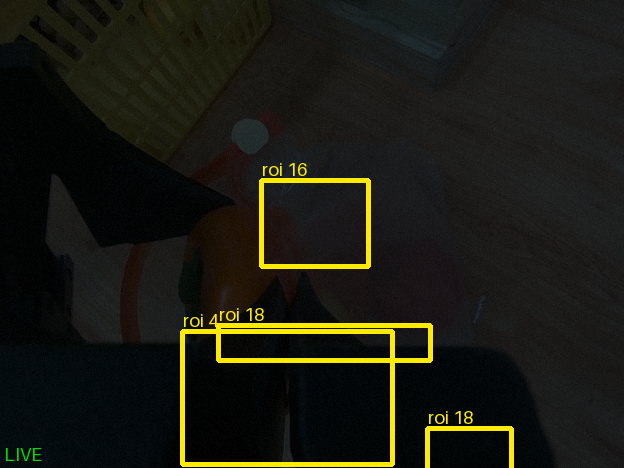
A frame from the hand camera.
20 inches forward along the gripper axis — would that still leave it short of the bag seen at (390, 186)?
No
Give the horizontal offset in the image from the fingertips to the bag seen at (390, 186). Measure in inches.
right: 3
